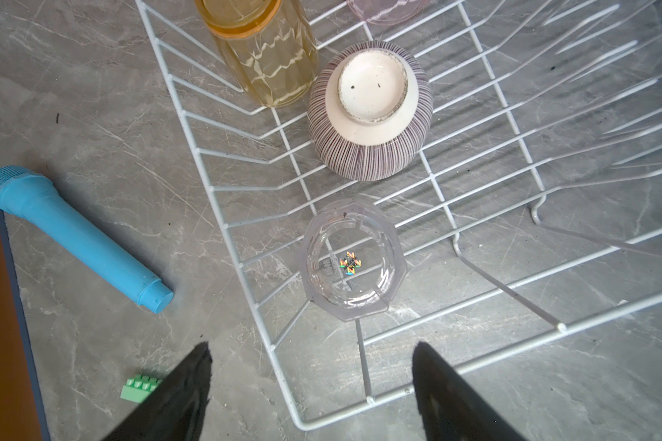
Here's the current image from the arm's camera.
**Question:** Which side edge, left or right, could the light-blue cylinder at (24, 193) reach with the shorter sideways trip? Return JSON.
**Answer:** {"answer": "left"}

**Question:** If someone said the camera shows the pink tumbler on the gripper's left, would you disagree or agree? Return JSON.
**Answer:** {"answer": "disagree"}

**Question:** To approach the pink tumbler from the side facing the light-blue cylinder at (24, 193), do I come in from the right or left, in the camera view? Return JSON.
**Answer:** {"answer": "left"}

